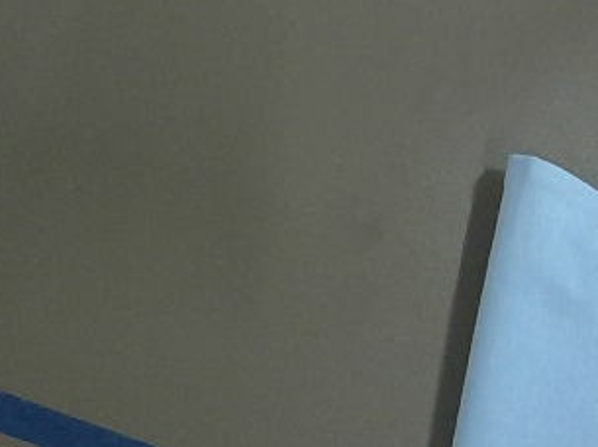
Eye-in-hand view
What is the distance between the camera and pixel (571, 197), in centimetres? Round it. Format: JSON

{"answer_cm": 31}

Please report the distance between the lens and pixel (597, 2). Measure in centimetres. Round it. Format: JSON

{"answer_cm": 34}

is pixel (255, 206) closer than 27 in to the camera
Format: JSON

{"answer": true}

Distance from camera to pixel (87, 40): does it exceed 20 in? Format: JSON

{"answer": false}

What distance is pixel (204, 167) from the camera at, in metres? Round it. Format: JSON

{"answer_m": 0.28}

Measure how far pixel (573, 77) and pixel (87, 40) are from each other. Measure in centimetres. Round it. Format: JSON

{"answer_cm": 17}

